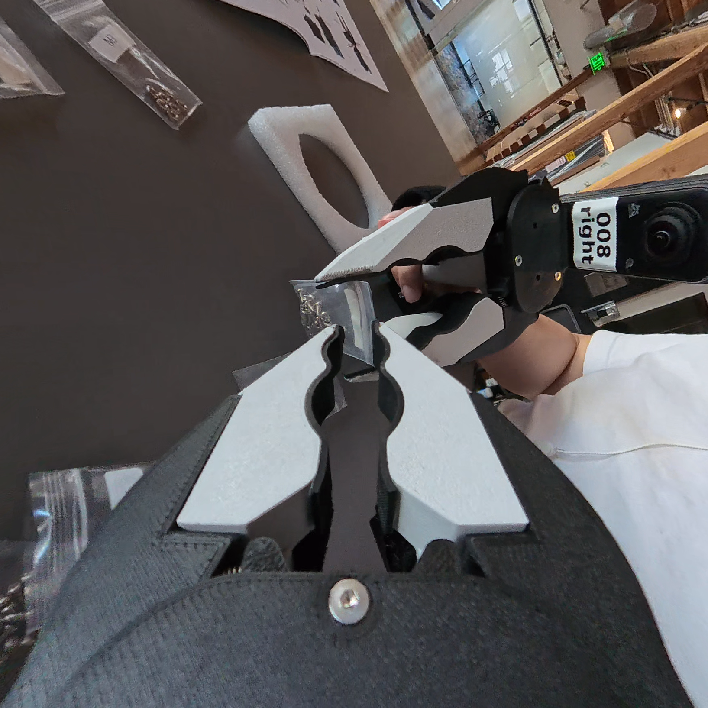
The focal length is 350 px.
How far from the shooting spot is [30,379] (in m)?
0.107

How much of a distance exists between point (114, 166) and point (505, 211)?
0.615ft

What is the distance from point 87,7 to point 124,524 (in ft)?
0.771

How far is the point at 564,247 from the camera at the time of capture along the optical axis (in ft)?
0.699

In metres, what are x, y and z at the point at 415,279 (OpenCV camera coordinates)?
(0.041, -0.049, 0.226)

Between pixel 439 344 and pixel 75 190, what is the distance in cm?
16.7

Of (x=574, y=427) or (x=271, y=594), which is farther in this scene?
(x=574, y=427)

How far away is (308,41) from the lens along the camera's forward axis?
347mm

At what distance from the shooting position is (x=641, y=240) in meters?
0.168

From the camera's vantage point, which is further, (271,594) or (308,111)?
(308,111)

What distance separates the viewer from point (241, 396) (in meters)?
0.096

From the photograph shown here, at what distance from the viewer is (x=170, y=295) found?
15.0cm

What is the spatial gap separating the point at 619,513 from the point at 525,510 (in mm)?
217

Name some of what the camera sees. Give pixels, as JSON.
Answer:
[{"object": "bag", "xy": [351, 318]}]

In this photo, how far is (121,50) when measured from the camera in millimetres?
174

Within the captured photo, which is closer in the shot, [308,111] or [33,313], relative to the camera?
[33,313]

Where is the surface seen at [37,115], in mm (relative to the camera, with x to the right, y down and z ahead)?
(-118, -90, 135)

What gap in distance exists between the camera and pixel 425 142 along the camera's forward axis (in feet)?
1.923
